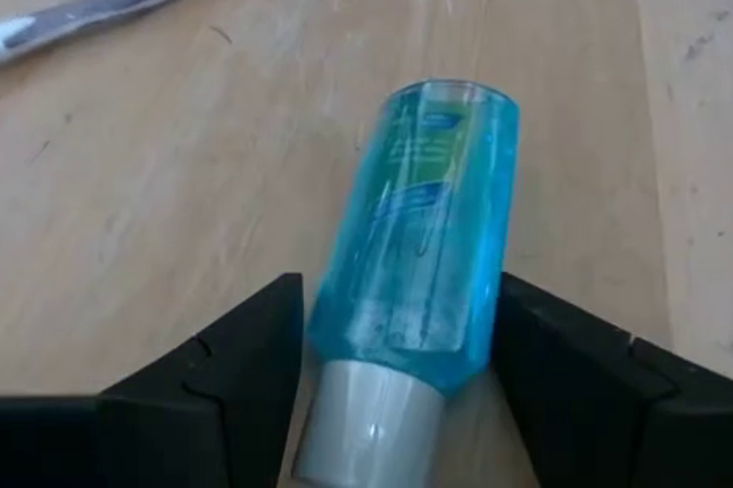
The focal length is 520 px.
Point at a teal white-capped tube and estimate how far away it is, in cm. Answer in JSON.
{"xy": [399, 329], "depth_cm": 8.8}
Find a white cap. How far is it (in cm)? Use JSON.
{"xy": [379, 409], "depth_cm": 8.3}
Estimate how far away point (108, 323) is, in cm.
11.5
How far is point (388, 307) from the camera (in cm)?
9.0
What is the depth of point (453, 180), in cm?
10.3
